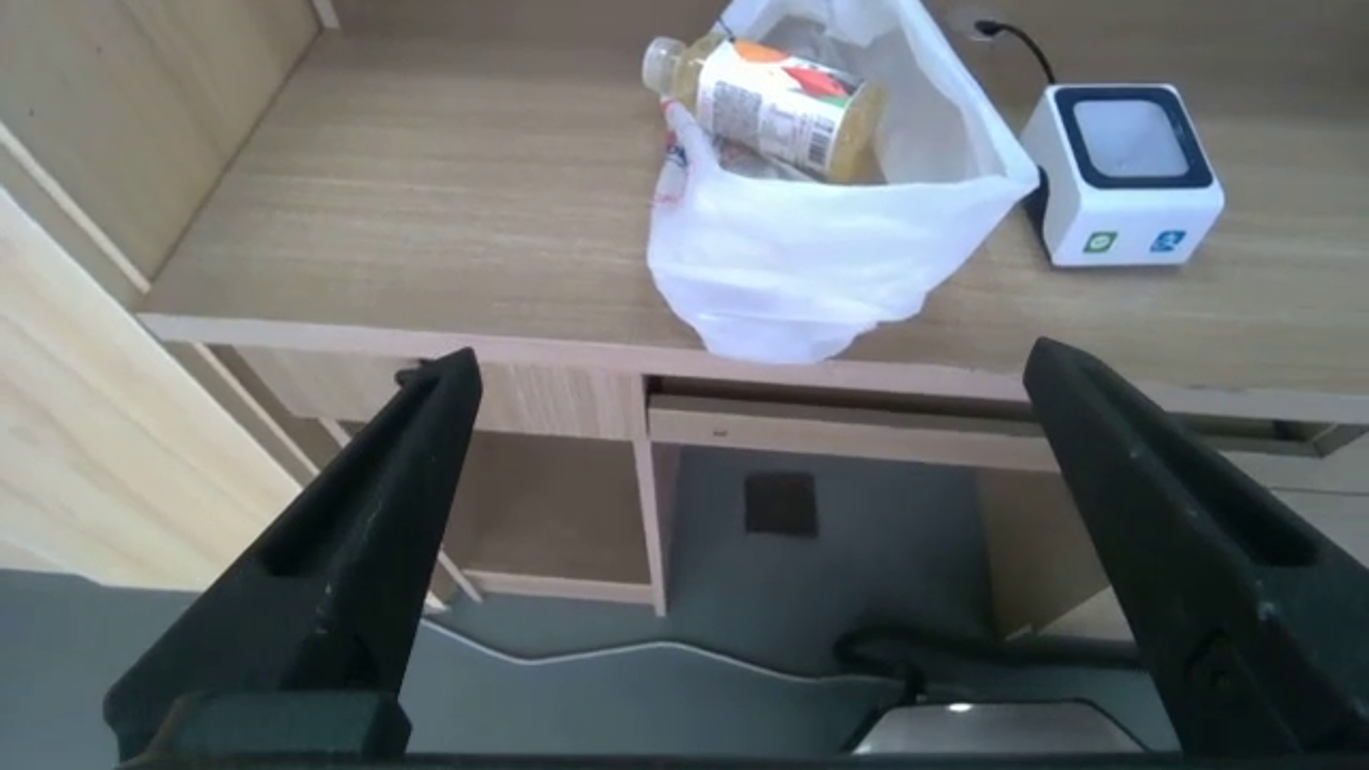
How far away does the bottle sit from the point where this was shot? ~461 millimeters
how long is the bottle ~173 millimeters
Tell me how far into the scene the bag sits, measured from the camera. ~341 millimeters
